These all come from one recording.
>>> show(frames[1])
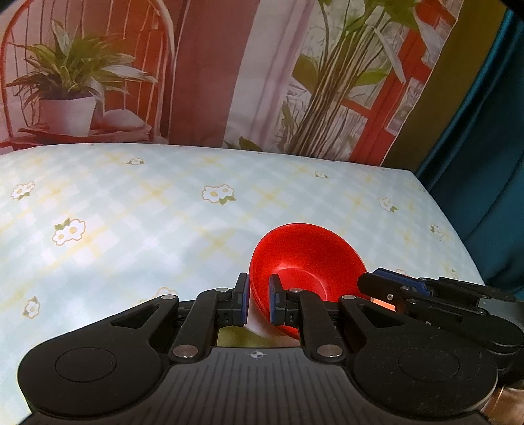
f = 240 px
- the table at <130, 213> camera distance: 255mm
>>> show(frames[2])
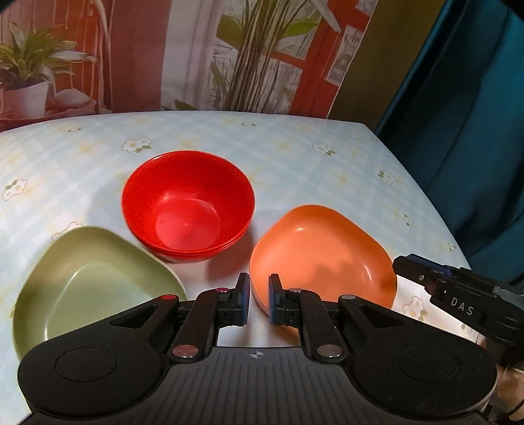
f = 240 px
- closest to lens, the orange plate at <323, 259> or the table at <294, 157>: The orange plate
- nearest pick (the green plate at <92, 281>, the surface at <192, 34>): The green plate at <92, 281>
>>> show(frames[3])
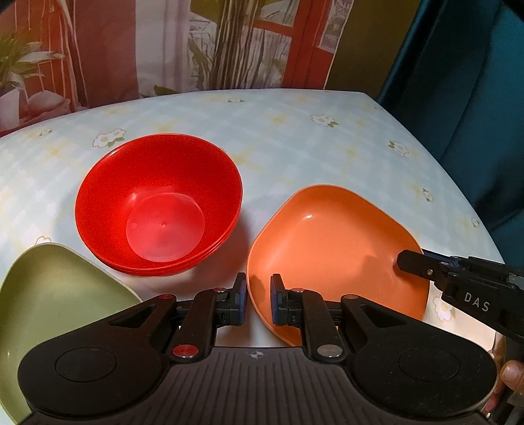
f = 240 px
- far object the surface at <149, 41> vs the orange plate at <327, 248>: The surface at <149, 41>
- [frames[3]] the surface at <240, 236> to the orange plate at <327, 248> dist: 71mm
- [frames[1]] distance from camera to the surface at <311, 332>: 68mm
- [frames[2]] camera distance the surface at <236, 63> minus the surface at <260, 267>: 181mm
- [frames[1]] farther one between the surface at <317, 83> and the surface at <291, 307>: The surface at <317, 83>
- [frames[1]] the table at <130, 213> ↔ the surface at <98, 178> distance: 87mm
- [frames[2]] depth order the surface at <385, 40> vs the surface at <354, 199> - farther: The surface at <385, 40>
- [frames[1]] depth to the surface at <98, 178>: 276mm
